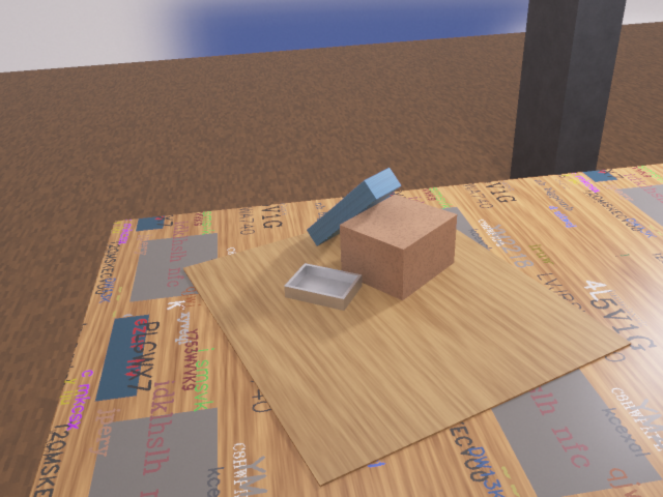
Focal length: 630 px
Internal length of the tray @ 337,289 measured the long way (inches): 3
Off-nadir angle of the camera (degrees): 60
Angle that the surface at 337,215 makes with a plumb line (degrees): 0
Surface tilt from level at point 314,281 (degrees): 1
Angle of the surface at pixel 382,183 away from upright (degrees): 44
